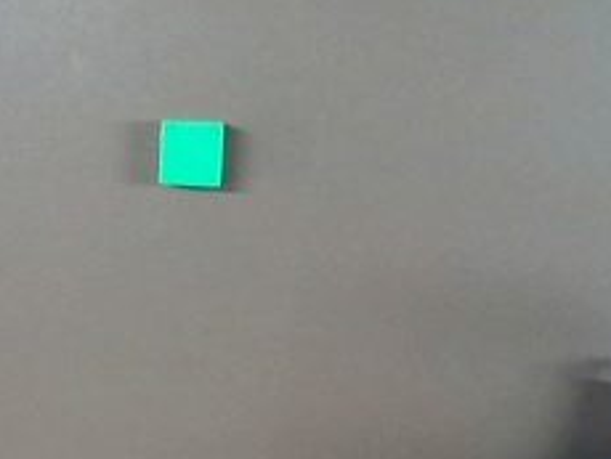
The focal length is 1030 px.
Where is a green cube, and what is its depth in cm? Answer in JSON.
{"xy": [195, 157], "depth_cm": 55.5}
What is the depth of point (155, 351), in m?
0.598
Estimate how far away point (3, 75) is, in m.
0.570
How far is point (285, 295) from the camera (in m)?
0.586
